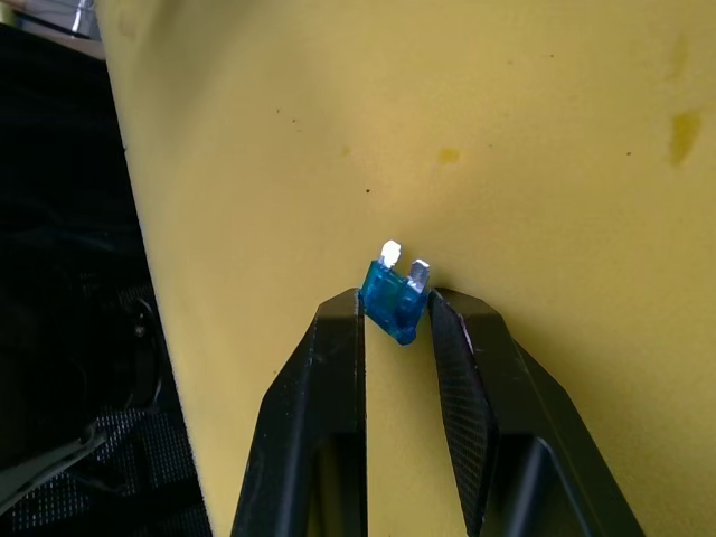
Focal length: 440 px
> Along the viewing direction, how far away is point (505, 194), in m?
0.084
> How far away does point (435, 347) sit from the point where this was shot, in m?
0.096
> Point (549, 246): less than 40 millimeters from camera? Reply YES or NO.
NO
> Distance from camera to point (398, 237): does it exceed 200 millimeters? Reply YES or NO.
NO
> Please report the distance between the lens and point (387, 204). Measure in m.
0.106
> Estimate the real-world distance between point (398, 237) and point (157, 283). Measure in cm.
15.1
